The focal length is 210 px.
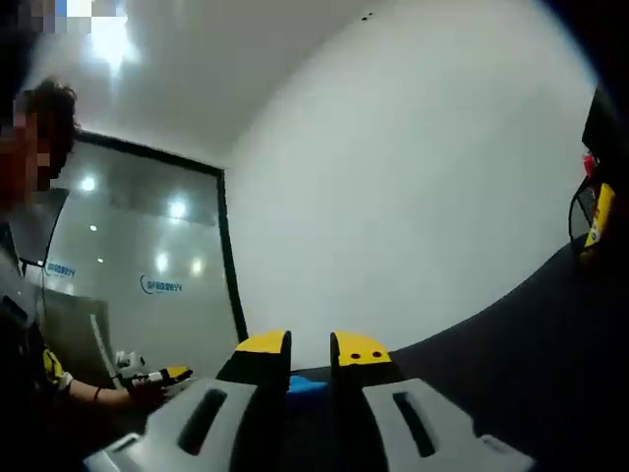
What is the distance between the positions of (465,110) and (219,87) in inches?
57.72

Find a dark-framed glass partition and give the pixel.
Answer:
[147, 265]

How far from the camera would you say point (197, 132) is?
130.2 cm

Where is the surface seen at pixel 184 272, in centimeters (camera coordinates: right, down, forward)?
(-72.5, 20.7, 98.6)

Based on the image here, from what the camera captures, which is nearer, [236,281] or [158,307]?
[158,307]

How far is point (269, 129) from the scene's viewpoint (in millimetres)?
1163

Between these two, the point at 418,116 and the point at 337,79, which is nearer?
the point at 418,116

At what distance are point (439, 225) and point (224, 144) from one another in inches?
66.73

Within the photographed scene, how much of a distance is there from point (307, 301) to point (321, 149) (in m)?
0.625

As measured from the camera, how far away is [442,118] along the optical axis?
1.590 feet

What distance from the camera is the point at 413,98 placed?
55.7 cm

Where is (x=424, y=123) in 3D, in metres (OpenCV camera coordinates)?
(0.358, -0.366, 0.531)

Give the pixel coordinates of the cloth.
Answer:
(307, 384)

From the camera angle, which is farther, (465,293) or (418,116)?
(418,116)

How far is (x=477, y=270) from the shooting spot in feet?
1.311

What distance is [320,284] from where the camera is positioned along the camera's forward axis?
0.741 meters

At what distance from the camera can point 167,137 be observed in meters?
1.174

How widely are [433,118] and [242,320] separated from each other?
1300mm

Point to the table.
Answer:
(550,324)

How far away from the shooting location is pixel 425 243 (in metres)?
0.511
